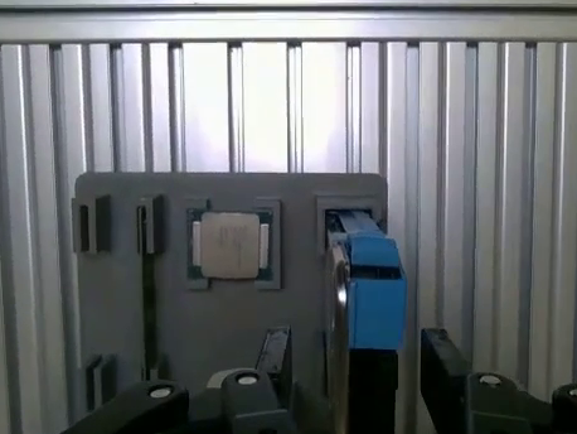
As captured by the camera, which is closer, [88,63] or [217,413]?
[217,413]

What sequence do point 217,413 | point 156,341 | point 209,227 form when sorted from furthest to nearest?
point 156,341
point 209,227
point 217,413

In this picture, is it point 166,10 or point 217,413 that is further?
point 166,10

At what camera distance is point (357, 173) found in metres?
0.325

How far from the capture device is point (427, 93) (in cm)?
32.3

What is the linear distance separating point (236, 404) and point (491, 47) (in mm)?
300

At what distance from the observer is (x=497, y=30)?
317mm

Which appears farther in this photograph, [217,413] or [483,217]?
[483,217]

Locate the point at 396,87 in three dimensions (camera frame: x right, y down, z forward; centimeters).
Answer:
(7.2, -8.6, 32.3)

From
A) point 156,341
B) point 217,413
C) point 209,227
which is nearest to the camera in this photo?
point 217,413

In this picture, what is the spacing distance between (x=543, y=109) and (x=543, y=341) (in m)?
0.160

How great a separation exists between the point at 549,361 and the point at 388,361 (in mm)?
217

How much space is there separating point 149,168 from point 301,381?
177mm

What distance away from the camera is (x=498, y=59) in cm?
32.0

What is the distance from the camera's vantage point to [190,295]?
1.105 ft

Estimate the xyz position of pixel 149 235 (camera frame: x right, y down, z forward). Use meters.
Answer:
(-0.085, 0.011, 0.312)

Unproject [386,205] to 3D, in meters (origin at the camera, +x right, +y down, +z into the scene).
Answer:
(0.066, -0.008, 0.333)

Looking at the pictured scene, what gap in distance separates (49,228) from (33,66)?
108mm

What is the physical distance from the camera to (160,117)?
332 mm

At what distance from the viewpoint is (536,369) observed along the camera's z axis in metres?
0.342

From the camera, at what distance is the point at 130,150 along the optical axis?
336 mm

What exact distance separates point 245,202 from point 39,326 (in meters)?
0.169

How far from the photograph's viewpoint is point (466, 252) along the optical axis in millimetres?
338
